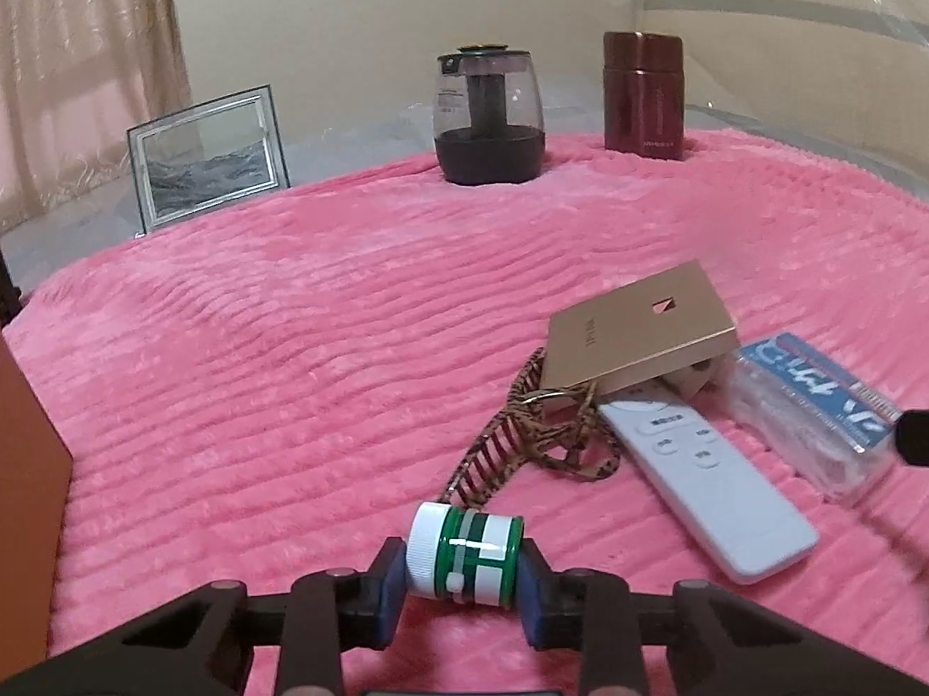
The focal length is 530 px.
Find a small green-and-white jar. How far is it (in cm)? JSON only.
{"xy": [465, 563], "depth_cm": 14.0}
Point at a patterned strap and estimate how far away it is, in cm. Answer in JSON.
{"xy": [532, 443], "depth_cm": 21.1}
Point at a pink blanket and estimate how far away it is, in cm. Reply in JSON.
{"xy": [307, 369], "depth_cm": 27.3}
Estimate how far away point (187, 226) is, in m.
0.525
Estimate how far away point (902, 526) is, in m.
0.154
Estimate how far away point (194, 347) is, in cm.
31.0
